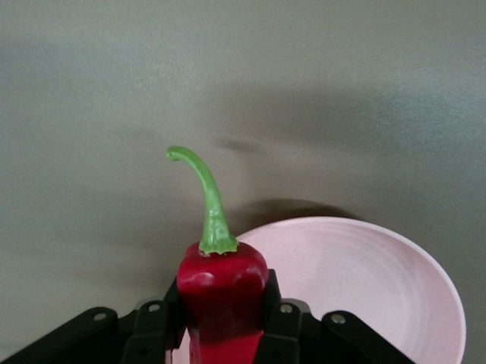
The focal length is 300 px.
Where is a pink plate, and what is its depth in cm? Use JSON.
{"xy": [364, 281], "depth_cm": 20.4}
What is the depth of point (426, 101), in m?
0.177
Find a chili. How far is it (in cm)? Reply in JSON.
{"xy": [224, 284], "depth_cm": 12.0}
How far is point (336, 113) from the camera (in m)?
0.181
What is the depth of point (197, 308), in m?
0.122
